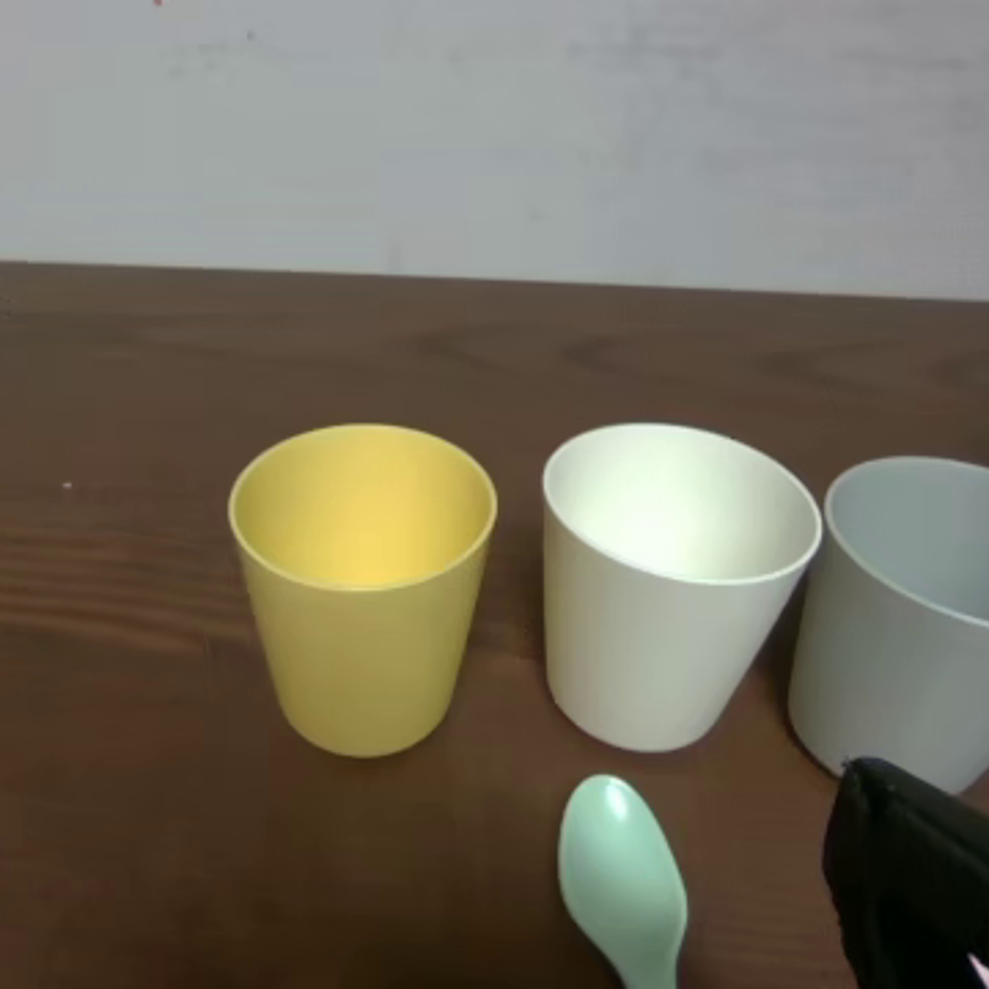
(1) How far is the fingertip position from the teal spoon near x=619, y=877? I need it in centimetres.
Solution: 17.2 cm
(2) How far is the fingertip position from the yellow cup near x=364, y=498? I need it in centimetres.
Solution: 20.0 cm
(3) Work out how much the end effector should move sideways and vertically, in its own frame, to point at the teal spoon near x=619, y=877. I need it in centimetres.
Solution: 6.4 cm right / 12.5 cm down
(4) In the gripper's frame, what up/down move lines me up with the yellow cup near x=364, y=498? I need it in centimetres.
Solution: 5.7 cm down
